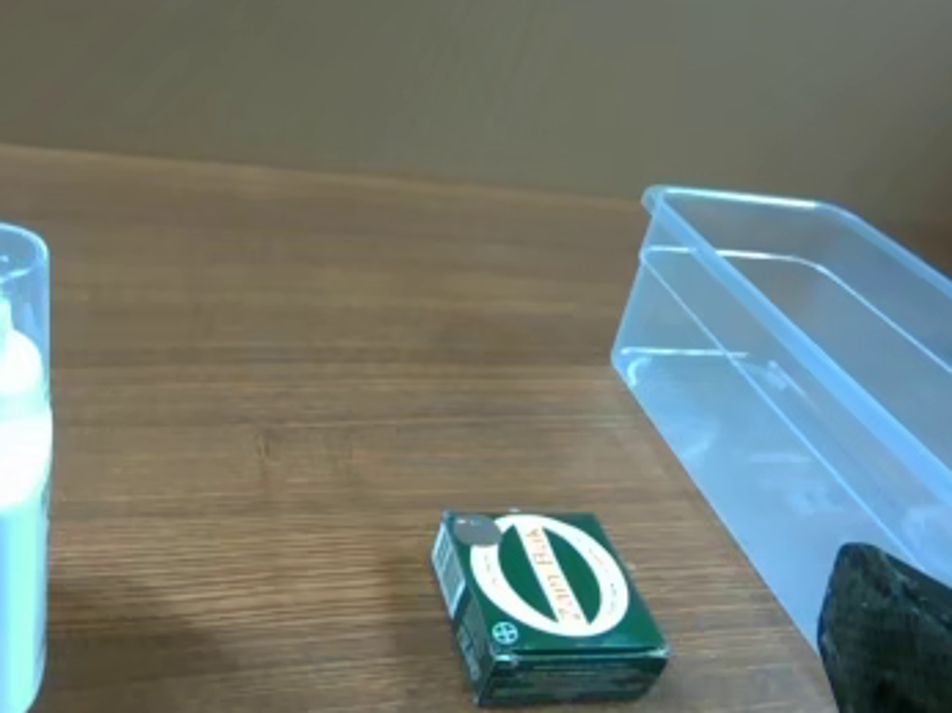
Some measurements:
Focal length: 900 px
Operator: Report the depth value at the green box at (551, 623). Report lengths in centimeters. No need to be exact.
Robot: Roughly 29 cm.
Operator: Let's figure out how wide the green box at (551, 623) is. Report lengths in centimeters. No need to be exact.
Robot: Roughly 7 cm.
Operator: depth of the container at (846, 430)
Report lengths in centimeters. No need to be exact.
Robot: Roughly 33 cm.
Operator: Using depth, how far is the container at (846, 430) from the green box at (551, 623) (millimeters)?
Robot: Roughly 132 mm.
